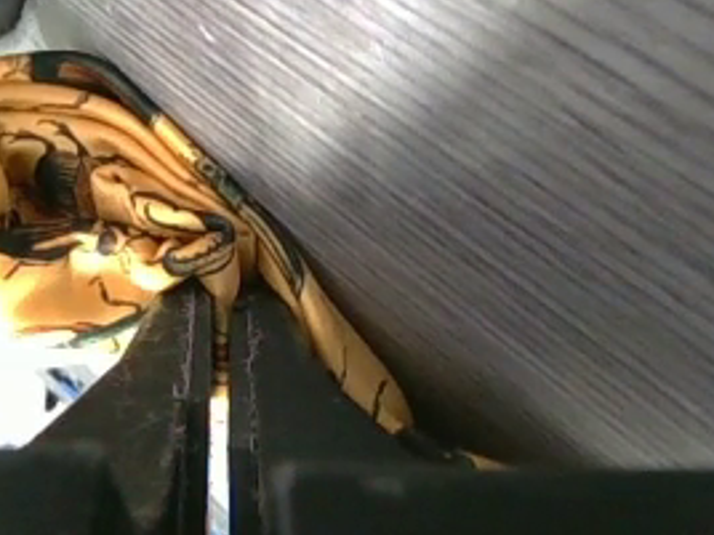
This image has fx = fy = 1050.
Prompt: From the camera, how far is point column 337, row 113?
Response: Roughly 10.6 cm from the viewpoint.

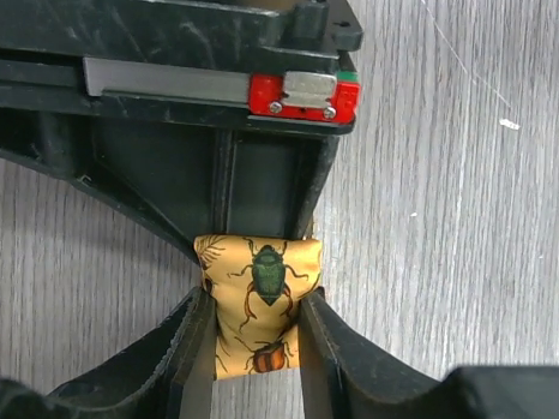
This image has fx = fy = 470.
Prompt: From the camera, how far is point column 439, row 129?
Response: Roughly 18.5 cm from the viewpoint.

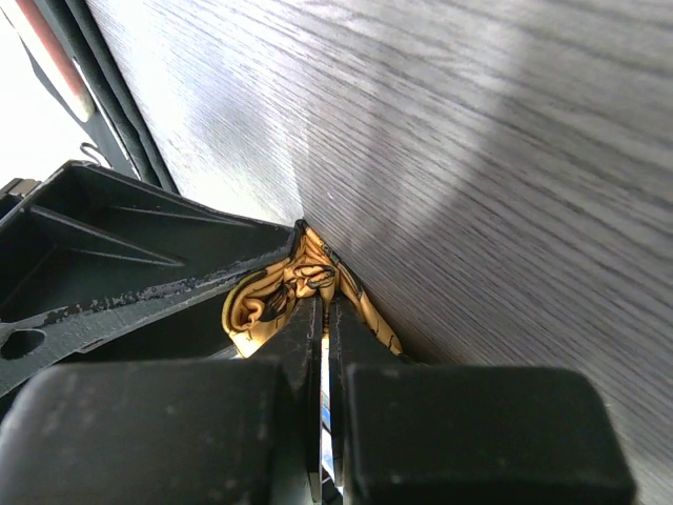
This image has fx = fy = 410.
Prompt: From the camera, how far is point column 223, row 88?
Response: Roughly 13.5 cm from the viewpoint.

